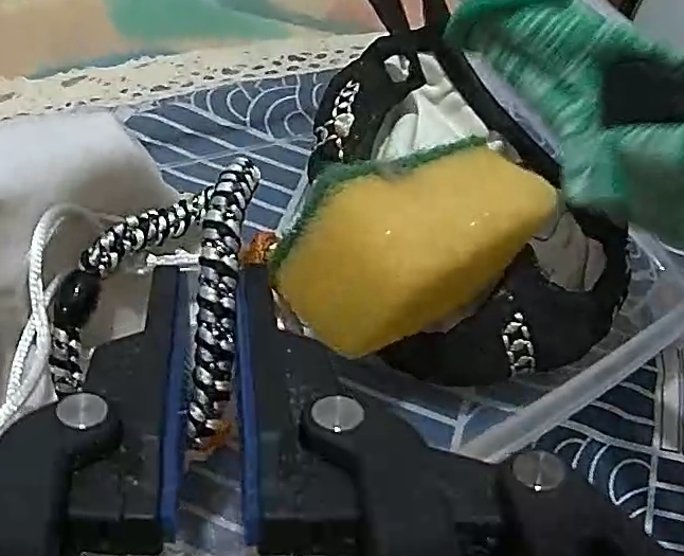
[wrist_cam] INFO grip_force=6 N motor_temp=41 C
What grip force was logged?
6 N

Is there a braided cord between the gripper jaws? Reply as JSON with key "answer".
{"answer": "yes"}

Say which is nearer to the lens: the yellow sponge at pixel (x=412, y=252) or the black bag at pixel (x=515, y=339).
yellow sponge

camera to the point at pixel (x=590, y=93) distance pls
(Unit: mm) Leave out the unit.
153

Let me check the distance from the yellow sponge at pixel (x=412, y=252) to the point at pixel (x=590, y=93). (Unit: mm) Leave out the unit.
68

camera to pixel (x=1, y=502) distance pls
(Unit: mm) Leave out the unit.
65

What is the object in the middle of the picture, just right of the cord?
a yellow and green sponge

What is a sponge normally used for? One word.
cleaning

